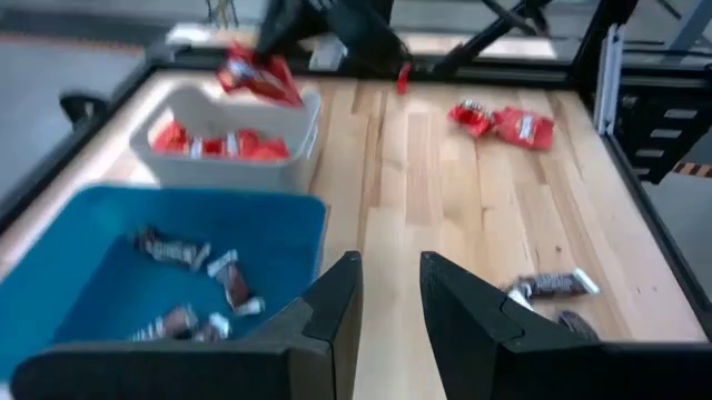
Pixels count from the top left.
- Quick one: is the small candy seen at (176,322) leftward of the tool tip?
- yes
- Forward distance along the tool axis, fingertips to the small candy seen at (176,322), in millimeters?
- approximately 163 millimetres
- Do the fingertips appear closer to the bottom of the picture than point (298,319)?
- no
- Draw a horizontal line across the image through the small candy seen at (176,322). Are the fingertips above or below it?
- above
